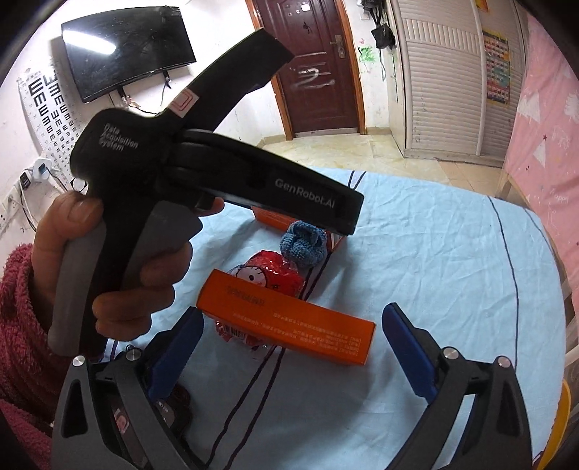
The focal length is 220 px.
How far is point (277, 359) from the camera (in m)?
0.126
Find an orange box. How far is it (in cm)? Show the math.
Location: (288, 322)
Endpoints: (276, 344), (292, 297)
Apparent span = √((292 - 276)² + (344 - 297)²) = 50 px
True span ≈ 2.5 cm
Depth = focal length × true span / apparent span = 220 × 2.5 / 50 = 11.0 cm
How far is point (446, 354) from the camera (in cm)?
6.2
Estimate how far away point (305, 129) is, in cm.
227.0
